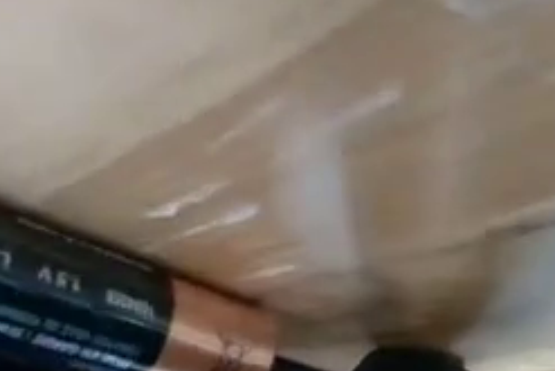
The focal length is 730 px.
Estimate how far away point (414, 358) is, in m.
0.098
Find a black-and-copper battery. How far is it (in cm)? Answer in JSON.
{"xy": [28, 282], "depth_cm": 8.0}
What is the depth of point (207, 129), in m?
0.061
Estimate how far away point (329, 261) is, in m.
0.082
